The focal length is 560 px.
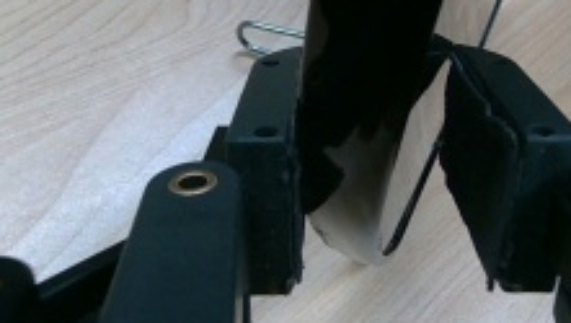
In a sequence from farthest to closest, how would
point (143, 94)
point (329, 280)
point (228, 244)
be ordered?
point (143, 94), point (329, 280), point (228, 244)

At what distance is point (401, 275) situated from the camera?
18.0 cm

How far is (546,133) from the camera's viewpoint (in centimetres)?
7.7

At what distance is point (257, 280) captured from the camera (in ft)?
0.28

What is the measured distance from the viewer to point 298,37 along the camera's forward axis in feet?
0.73

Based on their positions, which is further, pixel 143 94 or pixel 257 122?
pixel 143 94

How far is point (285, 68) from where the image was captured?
0.10 m

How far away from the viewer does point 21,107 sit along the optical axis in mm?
190

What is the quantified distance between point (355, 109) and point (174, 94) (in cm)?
13.4

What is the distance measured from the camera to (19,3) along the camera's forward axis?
0.21m

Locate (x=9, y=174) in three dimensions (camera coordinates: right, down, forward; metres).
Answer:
(-0.083, 0.003, 0.178)

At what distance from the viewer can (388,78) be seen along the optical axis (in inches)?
2.83

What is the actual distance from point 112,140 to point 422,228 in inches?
4.18

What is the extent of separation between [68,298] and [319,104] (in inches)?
1.55

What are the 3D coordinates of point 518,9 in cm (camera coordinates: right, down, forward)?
(10.9, -7.2, 24.9)

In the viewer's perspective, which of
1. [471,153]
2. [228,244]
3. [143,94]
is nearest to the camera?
[228,244]

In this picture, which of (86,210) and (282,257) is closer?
(282,257)

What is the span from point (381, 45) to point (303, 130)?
0.063 feet

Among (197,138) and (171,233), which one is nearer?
(171,233)

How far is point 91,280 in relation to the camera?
0.07 m

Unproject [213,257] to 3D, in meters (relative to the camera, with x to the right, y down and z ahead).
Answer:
(-0.008, 0.010, 0.064)

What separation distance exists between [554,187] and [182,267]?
52mm

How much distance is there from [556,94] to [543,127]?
171 mm
